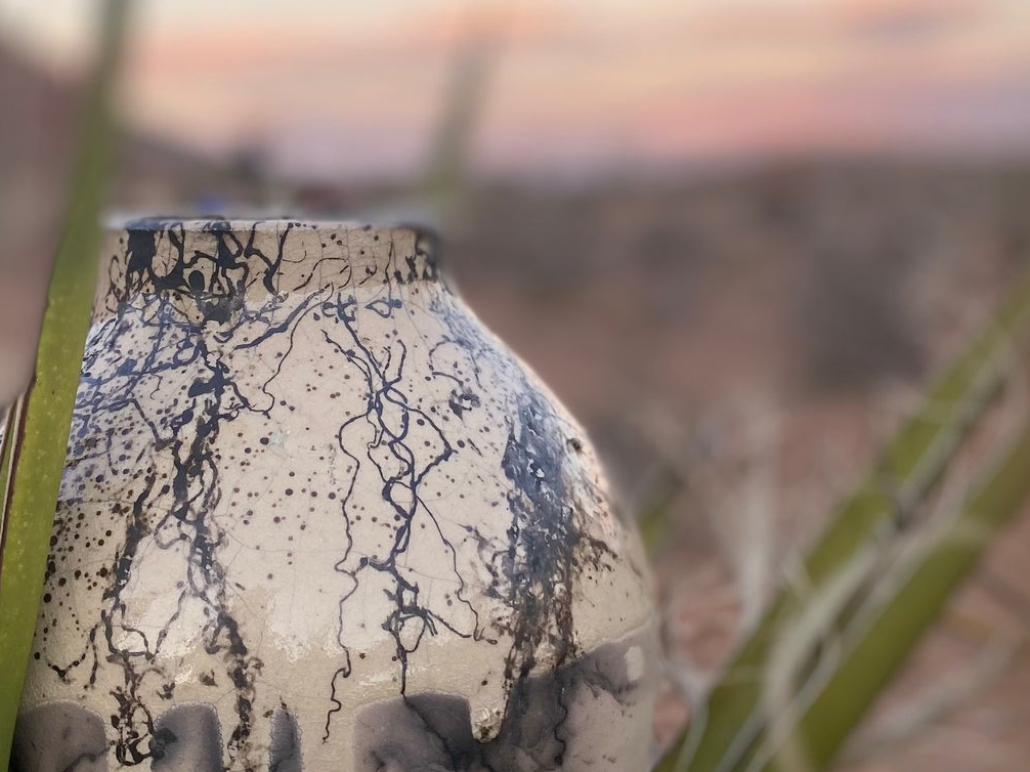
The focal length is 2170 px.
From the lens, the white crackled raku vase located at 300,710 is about 43 cm away.
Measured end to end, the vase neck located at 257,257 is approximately 7 cm.
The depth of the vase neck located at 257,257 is 47 cm.
